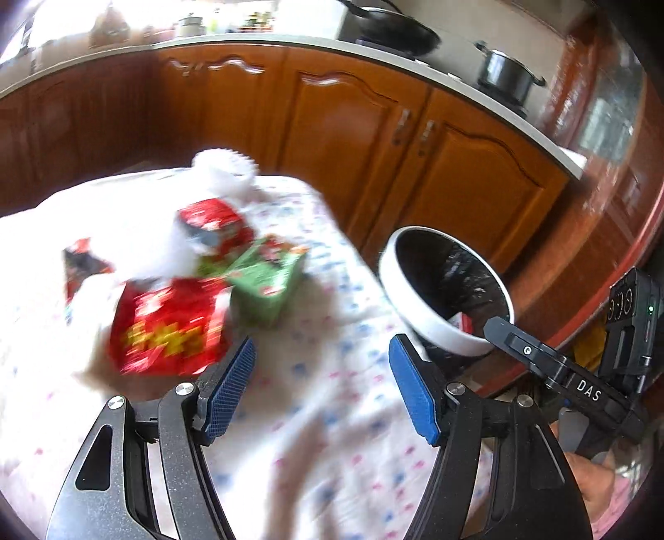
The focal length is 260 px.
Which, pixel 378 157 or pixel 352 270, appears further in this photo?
pixel 378 157

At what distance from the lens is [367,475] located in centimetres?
14.0

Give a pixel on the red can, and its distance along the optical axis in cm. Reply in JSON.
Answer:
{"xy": [168, 328], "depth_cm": 13.3}

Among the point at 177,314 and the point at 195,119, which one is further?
the point at 195,119

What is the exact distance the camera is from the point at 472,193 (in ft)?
1.916

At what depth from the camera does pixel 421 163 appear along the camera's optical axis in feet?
2.000

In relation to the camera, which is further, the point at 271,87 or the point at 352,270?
the point at 271,87

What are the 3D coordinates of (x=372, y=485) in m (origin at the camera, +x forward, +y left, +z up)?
(0.134, -0.037, -0.152)

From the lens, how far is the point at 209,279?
174 millimetres

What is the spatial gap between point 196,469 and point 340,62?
31.36 inches

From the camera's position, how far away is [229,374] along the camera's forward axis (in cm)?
8.5

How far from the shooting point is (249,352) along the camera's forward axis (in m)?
0.107

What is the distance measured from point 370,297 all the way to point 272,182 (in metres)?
0.243

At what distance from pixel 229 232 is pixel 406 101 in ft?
1.945

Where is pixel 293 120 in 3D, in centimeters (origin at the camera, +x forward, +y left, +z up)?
(70.0, 8.4, 47.8)

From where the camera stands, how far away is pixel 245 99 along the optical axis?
71.7 cm

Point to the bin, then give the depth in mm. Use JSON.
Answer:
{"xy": [419, 316], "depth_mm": 236}

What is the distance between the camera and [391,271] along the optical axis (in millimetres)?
268

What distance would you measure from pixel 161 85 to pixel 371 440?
1.455 metres
